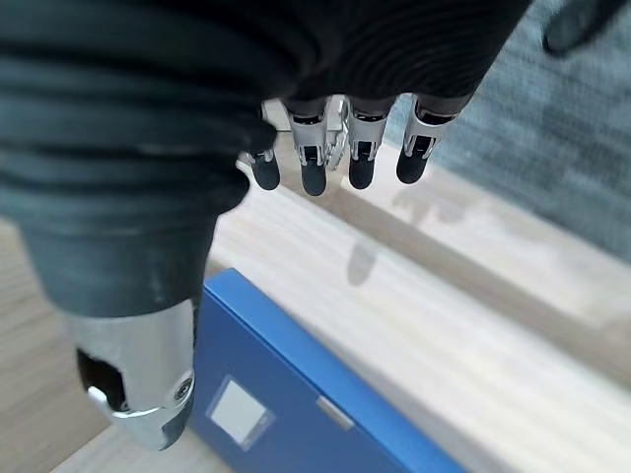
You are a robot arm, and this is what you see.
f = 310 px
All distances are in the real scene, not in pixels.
Distance of the spot at pixel x=181, y=327 relative to the spot at pixel x=233, y=191? Tell me briefly.
It's about 3 centimeters.
how far is it the spot at pixel x=198, y=290 to the spot at pixel x=325, y=313
Tell me briefly.
The distance is about 18 centimeters.
What is the depth value of the spot at pixel x=325, y=313? Tell me briefly.
That's 24 centimeters.
What depth does the camera see the spot at pixel x=181, y=327 at? Tell me briefly.
Looks like 7 centimeters.
Which is nearer to us in this shot, the spot at pixel x=155, y=382 or the spot at pixel x=360, y=174? Tell me briefly.
The spot at pixel x=155, y=382 is nearer.
Where along the depth axis is the spot at pixel x=233, y=191, counting from the camera? Tell me briefly.
That's 6 centimeters.
